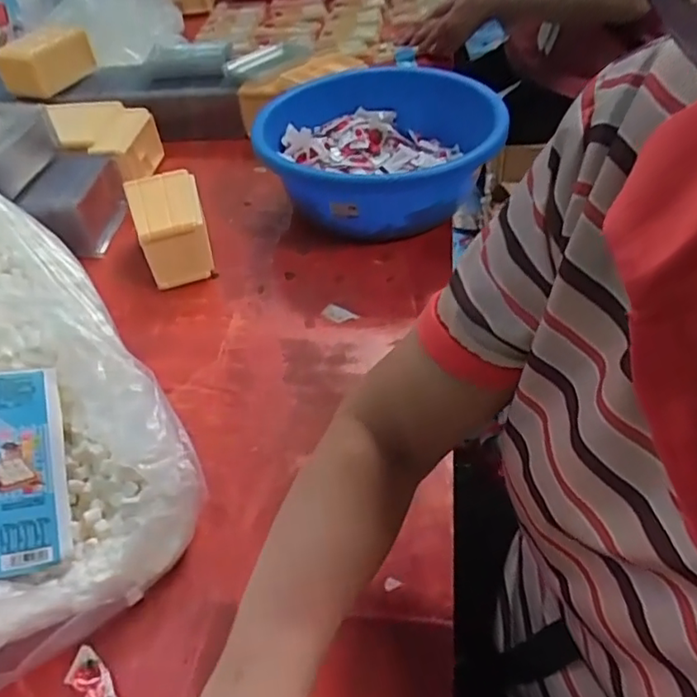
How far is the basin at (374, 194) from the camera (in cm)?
80.8
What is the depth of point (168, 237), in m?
0.701
